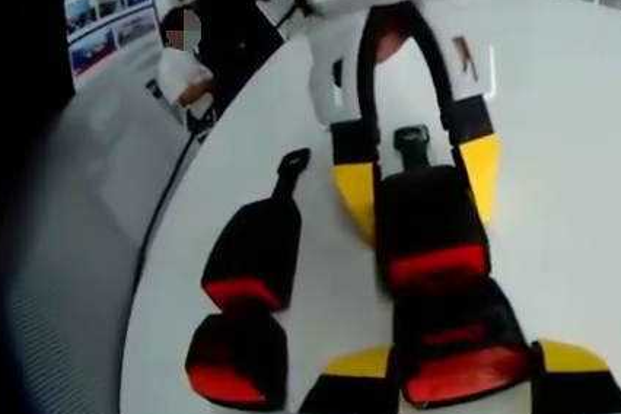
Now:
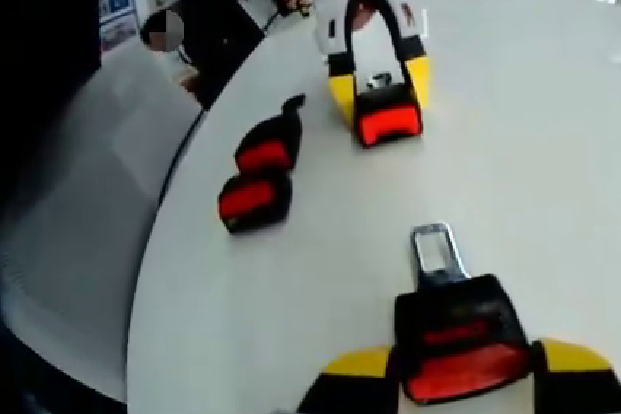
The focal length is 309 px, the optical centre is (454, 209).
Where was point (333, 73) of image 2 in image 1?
[338, 156]
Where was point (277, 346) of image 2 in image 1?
out of view
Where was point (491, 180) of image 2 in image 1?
hidden
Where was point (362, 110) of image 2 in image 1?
[392, 236]
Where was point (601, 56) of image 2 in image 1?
out of view
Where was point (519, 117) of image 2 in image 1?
[620, 234]
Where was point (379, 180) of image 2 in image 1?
hidden
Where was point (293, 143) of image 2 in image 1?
[287, 264]
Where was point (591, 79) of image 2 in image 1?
out of view
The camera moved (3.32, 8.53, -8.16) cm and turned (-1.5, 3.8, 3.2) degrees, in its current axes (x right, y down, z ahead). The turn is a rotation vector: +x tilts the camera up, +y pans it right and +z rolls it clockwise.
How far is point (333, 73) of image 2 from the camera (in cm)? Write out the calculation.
Same point in image 1: (338, 156)
Lens distortion: too large to triangulate
Estimated depth ≈ 22.2 cm
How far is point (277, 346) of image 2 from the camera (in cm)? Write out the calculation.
Same point in image 1: out of view, so can't triangulate
Estimated depth ≈ 12.9 cm
